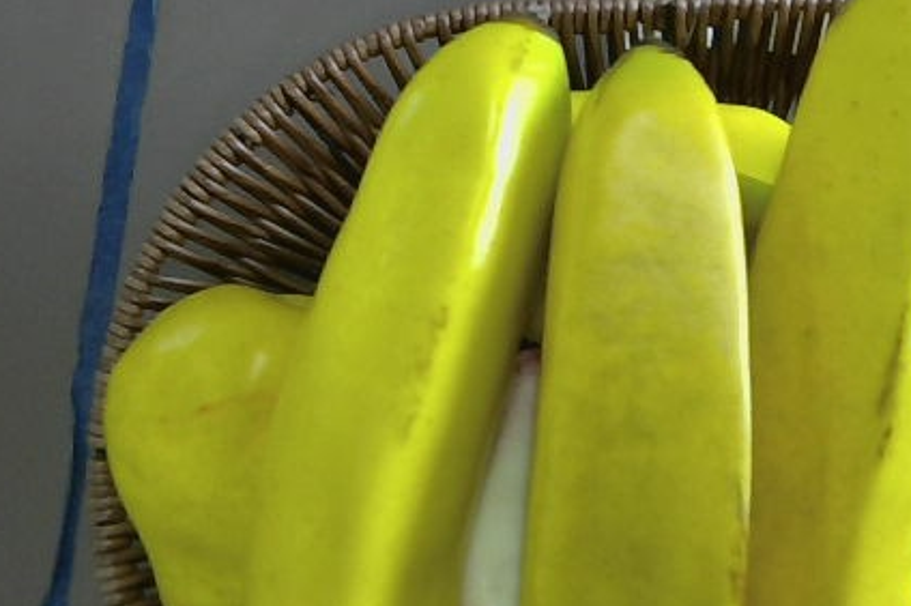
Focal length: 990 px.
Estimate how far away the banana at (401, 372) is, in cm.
19.1
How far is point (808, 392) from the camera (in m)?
0.183
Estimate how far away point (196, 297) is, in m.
0.237
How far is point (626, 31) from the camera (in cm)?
25.5
